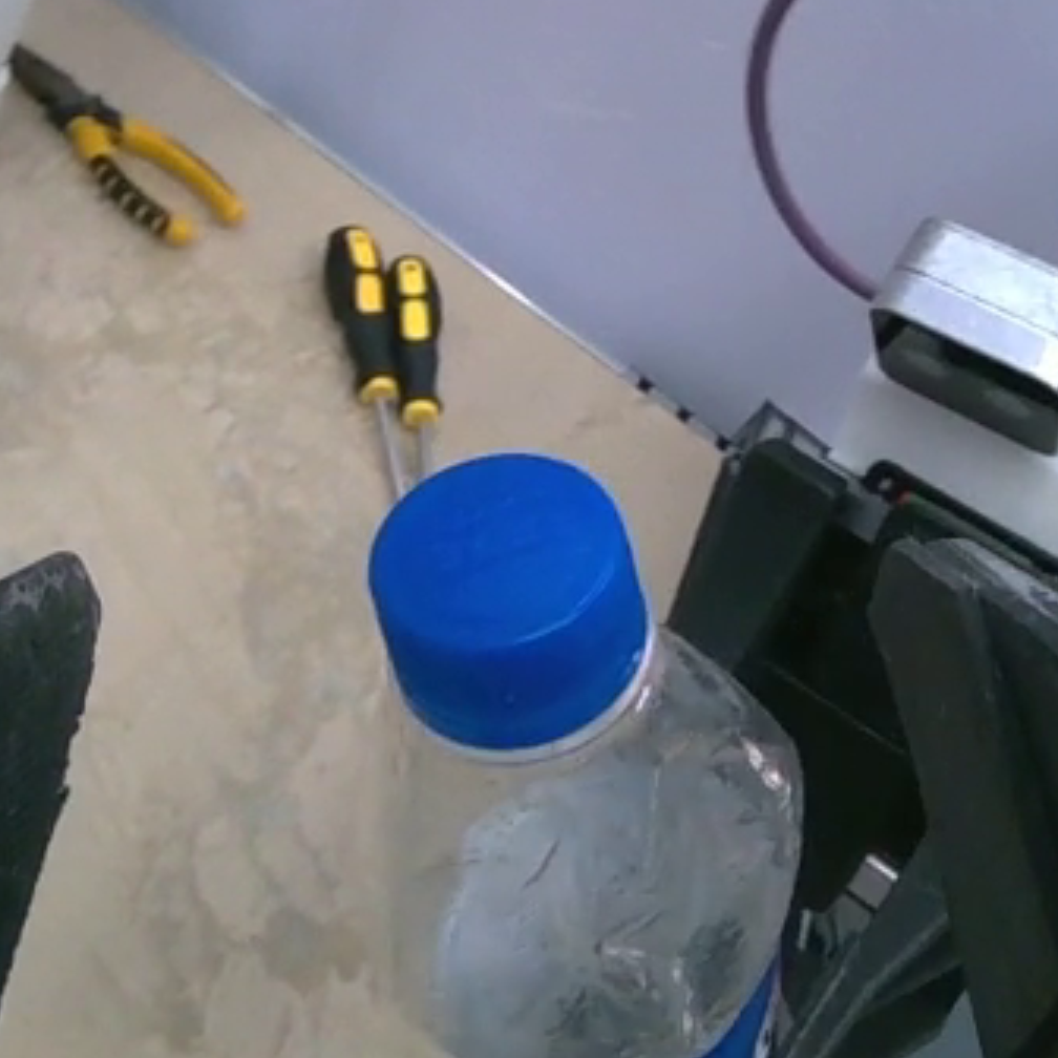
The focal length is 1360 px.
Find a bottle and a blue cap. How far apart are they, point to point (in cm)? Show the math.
Bottle: at (596, 804), depth: about 15.8 cm
Blue cap: at (502, 571), depth: about 14.5 cm
Difference across the image: about 3.1 cm
Depth difference = 15.8 - 14.5 = 1.3 cm
Distance = sqrt(difference across the image^2 + depth difference^2) = sqrt(3.1^2 + 1.3^2) = 3.4 cm
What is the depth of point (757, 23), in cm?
72.1
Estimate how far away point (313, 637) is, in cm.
54.1
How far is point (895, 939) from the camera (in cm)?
24.2
